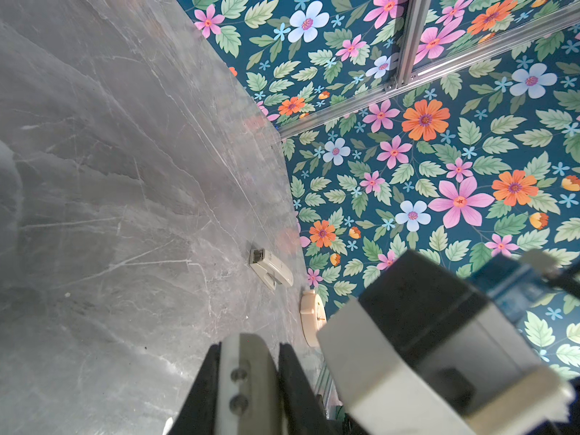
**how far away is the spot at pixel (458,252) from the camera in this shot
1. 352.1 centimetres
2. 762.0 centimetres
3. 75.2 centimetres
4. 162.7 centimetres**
3

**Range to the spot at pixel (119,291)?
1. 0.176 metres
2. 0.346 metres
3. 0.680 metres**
1

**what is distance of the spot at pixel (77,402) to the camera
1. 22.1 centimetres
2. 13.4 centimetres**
2

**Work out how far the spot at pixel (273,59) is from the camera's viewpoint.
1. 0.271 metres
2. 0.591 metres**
2

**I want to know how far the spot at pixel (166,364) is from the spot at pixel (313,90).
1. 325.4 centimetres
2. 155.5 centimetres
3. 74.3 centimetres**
3

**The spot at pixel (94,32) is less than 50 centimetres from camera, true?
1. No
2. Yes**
2

